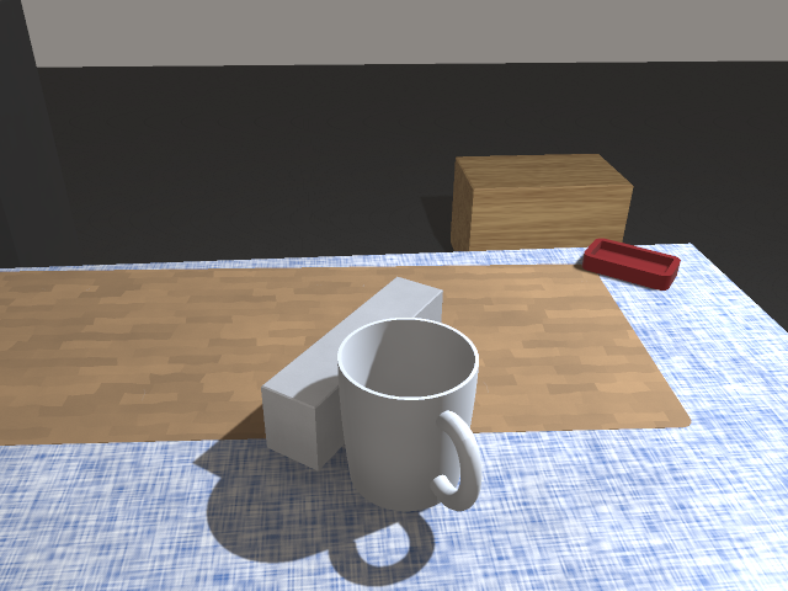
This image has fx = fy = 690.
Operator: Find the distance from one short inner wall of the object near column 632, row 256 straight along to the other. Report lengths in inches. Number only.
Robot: 2.5
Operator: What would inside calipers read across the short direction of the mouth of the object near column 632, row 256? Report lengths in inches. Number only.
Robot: 1.2
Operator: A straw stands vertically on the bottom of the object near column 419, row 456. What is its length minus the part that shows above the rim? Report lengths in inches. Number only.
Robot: 2.8
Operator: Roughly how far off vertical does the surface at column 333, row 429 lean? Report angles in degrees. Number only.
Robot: 0
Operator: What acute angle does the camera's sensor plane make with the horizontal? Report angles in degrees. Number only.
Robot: 60
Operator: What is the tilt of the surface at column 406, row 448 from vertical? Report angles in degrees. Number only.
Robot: 3
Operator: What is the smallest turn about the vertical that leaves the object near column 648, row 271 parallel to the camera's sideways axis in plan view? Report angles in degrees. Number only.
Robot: 33
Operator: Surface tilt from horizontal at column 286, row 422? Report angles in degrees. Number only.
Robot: 90
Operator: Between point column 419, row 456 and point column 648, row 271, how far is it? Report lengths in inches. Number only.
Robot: 12.4
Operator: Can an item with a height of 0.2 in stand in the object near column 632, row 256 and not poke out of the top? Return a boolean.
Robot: true
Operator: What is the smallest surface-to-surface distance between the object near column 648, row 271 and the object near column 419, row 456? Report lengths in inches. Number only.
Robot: 10.0
